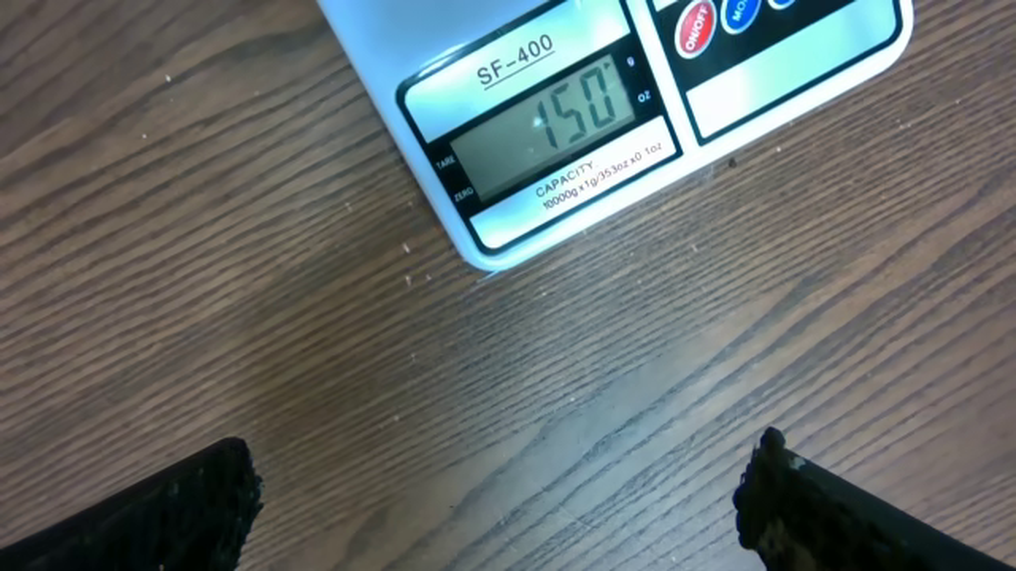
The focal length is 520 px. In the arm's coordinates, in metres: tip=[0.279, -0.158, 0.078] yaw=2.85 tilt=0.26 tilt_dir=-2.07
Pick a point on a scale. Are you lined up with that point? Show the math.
Scale: pixel (559, 103)
Where the gripper would land: (493, 333)
Offset right in the picture ≈ 0.018 m
Offset up in the picture ≈ 0.074 m
Picture right, in the arm's axes = (cos(yaw), sin(yaw)) = (cos(2.85), sin(2.85)) = (-0.958, 0.287)
Picture up, in the arm's axes = (-sin(yaw), cos(yaw)) = (-0.287, -0.958)
Move = offset right × picture right + offset up × picture up = 0.018 × (-0.958, 0.287) + 0.074 × (-0.287, -0.958) = (-0.038, -0.066) m
New position = tip + move = (0.279, -0.158) + (-0.038, -0.066) = (0.241, -0.224) m
Distance to move = √((-0.038)² + (-0.066)²) = 0.076 m
Lined up (within 0.02 m)? 0.076 ≥ 0.02, so no
